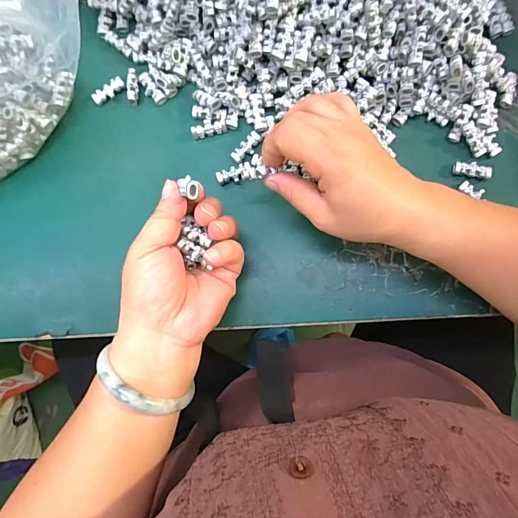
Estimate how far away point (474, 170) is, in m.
0.307
